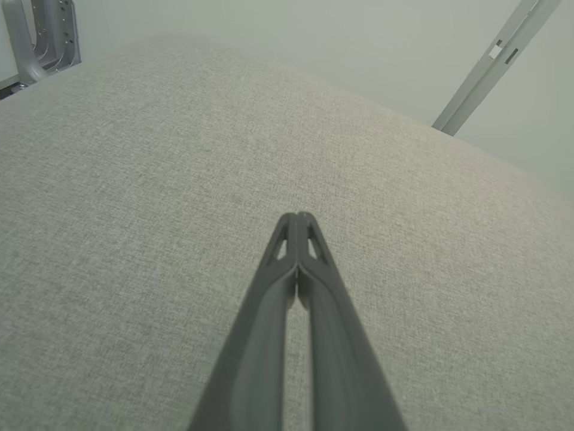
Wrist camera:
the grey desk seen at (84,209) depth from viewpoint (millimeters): 172
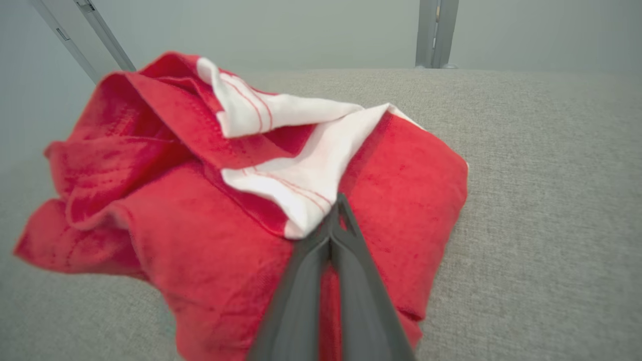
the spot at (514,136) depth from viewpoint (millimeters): 183
